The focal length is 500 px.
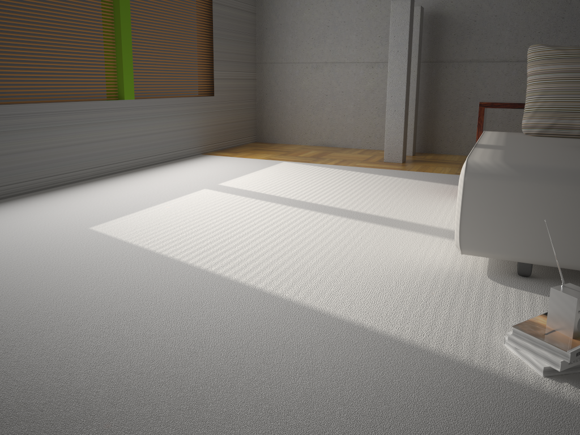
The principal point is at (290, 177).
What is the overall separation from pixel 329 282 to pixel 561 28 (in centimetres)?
469

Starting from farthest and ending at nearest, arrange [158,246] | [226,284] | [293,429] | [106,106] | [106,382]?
[106,106], [158,246], [226,284], [106,382], [293,429]

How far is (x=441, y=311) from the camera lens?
1.89m

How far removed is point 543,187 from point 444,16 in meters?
4.27

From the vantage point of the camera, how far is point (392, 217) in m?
3.21

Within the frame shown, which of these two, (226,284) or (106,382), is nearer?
(106,382)

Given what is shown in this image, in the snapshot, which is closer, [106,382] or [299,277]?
[106,382]

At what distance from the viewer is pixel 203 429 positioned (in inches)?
48.8

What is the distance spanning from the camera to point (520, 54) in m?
5.56

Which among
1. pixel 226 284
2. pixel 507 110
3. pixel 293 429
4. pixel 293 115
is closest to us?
pixel 293 429

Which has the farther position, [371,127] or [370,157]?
[371,127]

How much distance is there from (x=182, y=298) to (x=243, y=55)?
5.02 m

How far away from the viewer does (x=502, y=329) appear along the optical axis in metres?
1.76

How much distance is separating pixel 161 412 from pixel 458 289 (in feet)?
4.31

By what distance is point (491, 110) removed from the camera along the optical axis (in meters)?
5.78

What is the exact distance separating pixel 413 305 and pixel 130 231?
167cm

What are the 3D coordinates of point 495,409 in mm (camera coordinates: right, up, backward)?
(546, -615, -1328)

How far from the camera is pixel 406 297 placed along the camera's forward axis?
6.62ft

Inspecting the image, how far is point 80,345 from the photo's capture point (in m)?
1.63

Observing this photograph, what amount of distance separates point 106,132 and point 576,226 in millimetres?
3731

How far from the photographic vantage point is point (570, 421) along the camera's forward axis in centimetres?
128

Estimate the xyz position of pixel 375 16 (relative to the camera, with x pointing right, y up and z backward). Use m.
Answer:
(1.05, 1.97, -6.12)

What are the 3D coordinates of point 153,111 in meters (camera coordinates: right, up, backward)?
(-1.36, 0.66, -4.99)
